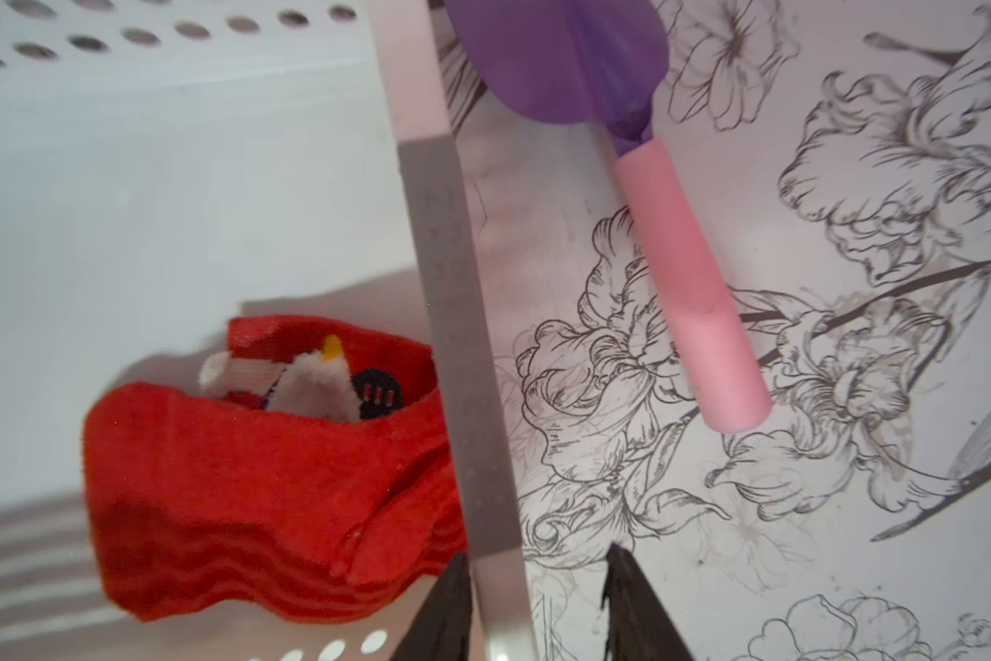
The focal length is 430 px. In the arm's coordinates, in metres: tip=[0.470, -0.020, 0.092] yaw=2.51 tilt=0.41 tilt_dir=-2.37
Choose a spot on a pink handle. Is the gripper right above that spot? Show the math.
Pink handle: pixel (699, 308)
Going straight down, the gripper lands at: (542, 578)
Offset right in the picture ≈ 0.056 m
Offset up in the picture ≈ 0.055 m
Picture right, in the arm's axes = (cos(yaw), sin(yaw)) = (cos(2.51), sin(2.51)) = (-0.807, 0.590)
Picture up, in the arm's axes = (-sin(yaw), cos(yaw)) = (-0.590, -0.807)
Move = offset right × picture right + offset up × picture up = 0.056 × (-0.807, 0.590) + 0.055 × (-0.590, -0.807) = (-0.078, -0.011) m
Goal = tip + move = (0.470, -0.020) + (-0.078, -0.011) = (0.392, -0.031) m
Distance to move = √((-0.078)² + (-0.011)²) = 0.079 m
Lined up (within 0.02 m)? 0.079 ≥ 0.02, so no
